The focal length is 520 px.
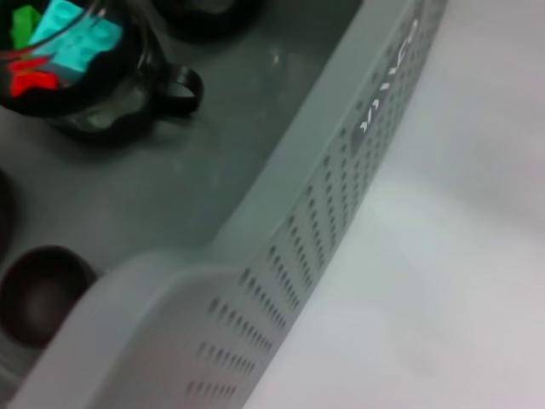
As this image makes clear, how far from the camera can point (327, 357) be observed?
24.4 cm

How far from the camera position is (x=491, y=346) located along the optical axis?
0.237 metres

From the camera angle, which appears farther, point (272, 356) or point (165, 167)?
point (165, 167)

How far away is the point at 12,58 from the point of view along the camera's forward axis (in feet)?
0.731

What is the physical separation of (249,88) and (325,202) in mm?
143

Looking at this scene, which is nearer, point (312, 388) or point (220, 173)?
point (312, 388)

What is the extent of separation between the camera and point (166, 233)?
0.275 meters

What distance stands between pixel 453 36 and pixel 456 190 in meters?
0.095

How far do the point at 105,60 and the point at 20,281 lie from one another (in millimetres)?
115

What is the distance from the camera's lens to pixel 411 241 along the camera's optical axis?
25.8 cm

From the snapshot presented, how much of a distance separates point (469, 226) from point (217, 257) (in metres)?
0.194

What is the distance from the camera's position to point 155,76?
277 millimetres

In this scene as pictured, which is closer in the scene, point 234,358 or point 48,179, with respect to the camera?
point 234,358

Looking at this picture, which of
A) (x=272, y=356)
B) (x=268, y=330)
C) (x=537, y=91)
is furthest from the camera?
(x=537, y=91)

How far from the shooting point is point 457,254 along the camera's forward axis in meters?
0.253

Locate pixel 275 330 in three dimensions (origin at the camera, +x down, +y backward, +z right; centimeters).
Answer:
(4.9, -21.0, 0.4)

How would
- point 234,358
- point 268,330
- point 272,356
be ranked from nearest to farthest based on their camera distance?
point 234,358
point 268,330
point 272,356

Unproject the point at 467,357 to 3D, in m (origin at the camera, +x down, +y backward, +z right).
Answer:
(0.068, -0.236, 0.090)

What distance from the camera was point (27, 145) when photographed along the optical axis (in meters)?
0.307

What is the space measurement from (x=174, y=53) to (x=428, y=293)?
200mm

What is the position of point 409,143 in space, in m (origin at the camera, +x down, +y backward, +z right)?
(-0.034, -0.277, 0.076)

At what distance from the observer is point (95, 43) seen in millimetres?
236
